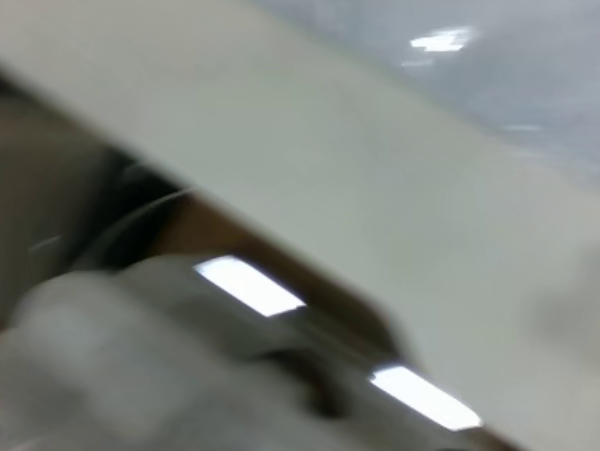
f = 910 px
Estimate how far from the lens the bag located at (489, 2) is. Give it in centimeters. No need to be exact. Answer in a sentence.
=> The estimated depth of the bag located at (489, 2) from the camera is 45 centimeters.
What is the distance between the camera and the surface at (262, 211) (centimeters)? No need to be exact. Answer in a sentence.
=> The estimated depth of the surface at (262, 211) from the camera is 50 centimeters.
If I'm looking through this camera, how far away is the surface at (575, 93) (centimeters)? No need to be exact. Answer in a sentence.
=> The range from the camera to the surface at (575, 93) is 45 centimeters.
